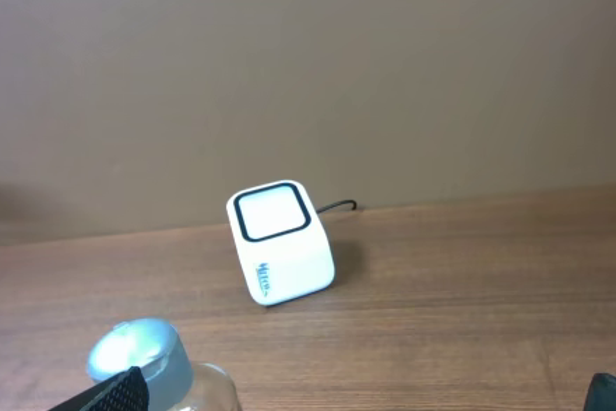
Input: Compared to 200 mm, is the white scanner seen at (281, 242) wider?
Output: no
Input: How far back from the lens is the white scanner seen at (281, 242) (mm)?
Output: 452 mm
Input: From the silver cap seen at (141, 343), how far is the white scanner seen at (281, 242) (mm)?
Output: 293 mm
